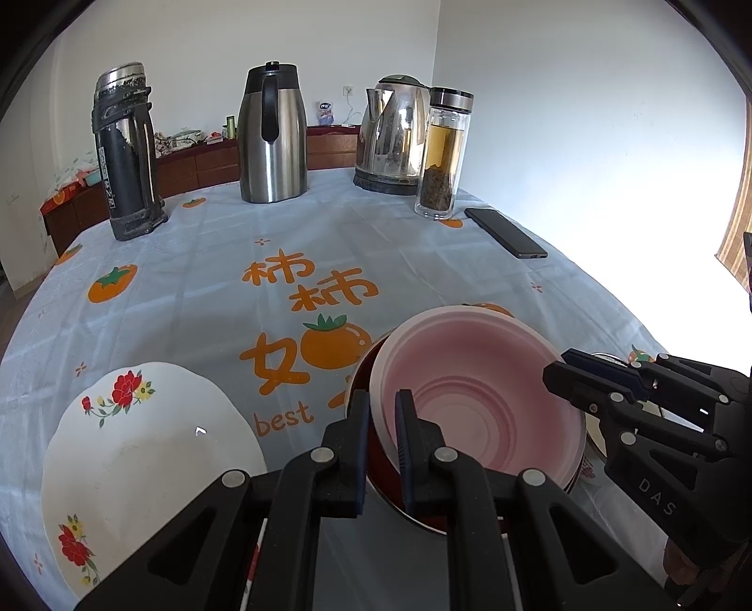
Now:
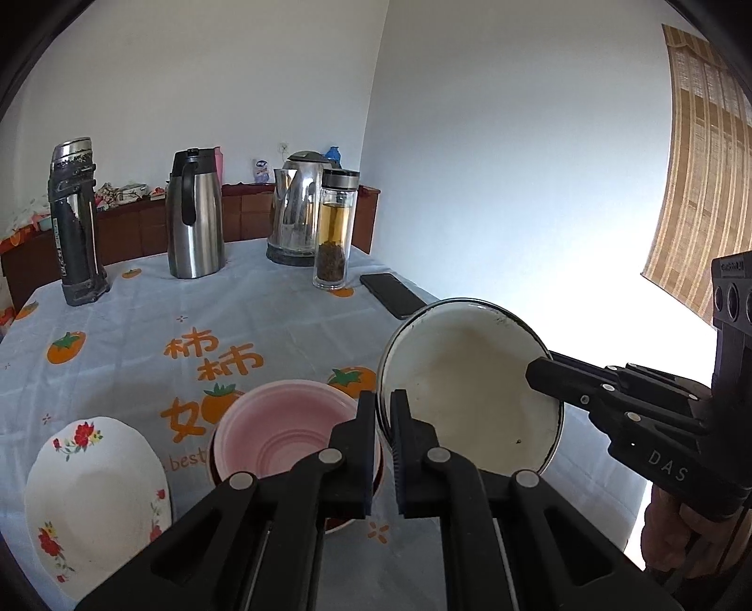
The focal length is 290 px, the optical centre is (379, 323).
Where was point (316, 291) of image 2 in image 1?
[421, 219]
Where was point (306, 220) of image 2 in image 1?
[402, 148]
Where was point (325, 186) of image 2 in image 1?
[435, 105]
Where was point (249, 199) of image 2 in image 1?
[313, 140]
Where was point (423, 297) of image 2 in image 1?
[534, 238]
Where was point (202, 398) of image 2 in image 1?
[302, 333]
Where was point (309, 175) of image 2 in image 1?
[407, 98]
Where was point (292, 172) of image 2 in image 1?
[387, 94]
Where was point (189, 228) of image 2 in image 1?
[269, 147]
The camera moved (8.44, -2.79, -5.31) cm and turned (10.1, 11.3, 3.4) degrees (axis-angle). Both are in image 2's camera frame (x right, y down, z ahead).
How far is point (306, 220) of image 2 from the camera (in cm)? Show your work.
Match in image 1: (402, 148)
Lens distortion: too large to triangulate
Estimated depth ≈ 57.8 cm
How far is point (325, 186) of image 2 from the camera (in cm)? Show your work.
Match in image 1: (435, 105)
Lens distortion: too large to triangulate
Estimated depth ≈ 43.8 cm
